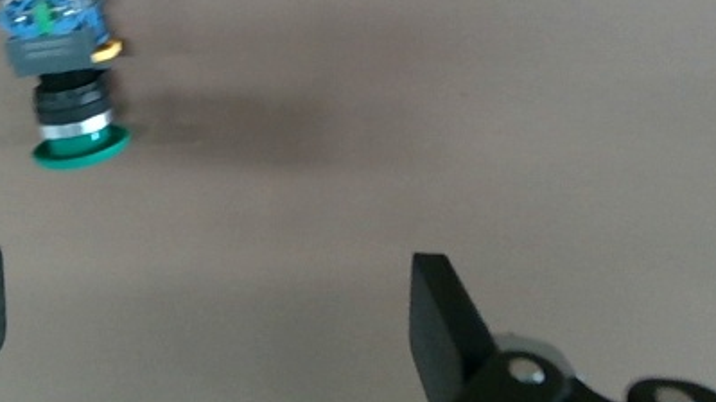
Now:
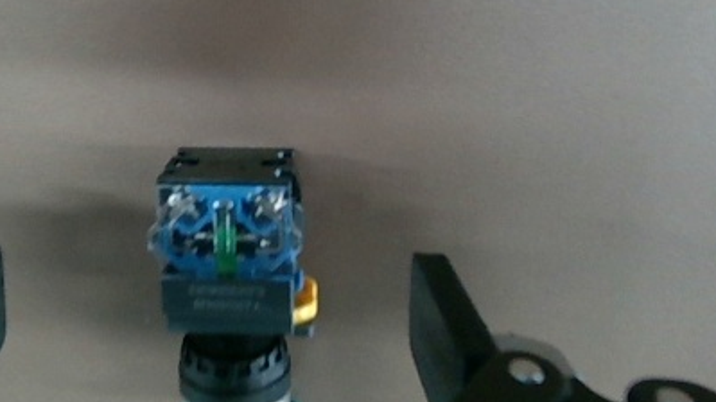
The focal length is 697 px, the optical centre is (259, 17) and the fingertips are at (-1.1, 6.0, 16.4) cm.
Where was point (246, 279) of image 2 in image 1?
[57, 35]
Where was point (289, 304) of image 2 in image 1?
[88, 47]
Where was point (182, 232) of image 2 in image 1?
[13, 11]
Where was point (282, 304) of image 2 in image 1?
[83, 48]
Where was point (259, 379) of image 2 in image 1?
[81, 99]
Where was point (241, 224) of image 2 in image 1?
[49, 0]
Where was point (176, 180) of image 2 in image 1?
out of view
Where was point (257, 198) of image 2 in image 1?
out of view
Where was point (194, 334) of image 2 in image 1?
[38, 79]
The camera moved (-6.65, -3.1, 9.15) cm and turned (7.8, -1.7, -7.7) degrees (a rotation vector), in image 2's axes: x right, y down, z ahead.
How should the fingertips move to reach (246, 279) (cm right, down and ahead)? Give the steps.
Match in image 1: (57, 35)
Lens distortion: small
With the camera's turn undone = (57, 35) rotated by (-7.8, 1.7, 7.7) degrees = (70, 104)
Disparity in x = 70 - 246 = -176 px
Pixels from centre = 70 - 259 = -189 px
Depth = (focal length * move right - pixels from centre * move ahead) / disparity = (697 * (-6.65) - (-189) * 9.15) / (-176) = (-4635.05 - (-1729.35)) / (-176) = -2905.7 / (-176) = 16.5 cm
Right of the camera = (x - centre x) * depth / focal length = (246 - 259) * 16.5 / 697 = -0.3 cm
Down from the camera = (y - centre y) * depth / focal length = (279 - 17) * 16.5 / 697 = 6.2 cm
From the fingertips = (right, down, depth) - fingertips = (-0.3, 6.2, 16.5) - (-1.1, 6.0, 16.4) = (0.8, 0.2, 0.1) cm
Between the fingers? yes
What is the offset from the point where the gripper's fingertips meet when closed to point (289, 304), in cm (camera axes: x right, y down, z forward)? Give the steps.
Match in image 1: (88, 47)
Lens distortion: small
With the camera's turn undone = (88, 47) rotated by (-7.8, 1.7, 7.7) degrees = (99, 120)
Disparity in x = 99 - 289 = -190 px
Pixels from centre = 99 - 259 = -160 px
Depth = (focal length * move right - pixels from centre * move ahead) / disparity = (697 * (-6.65) - (-160) * 9.15) / (-190) = (-4635.05 - (-1464)) / (-190) = -3171.05 / (-190) = 16.7 cm
Right of the camera = (x - centre x) * depth / focal length = (289 - 259) * 16.7 / 697 = 0.7 cm
Down from the camera = (y - centre y) * depth / focal length = (304 - 17) * 16.7 / 697 = 6.9 cm
From the fingertips = (right, down, depth) - fingertips = (0.7, 6.9, 16.7) - (-1.1, 6.0, 16.4) = (1.8, 0.9, 0.3) cm
Between the fingers? maybe
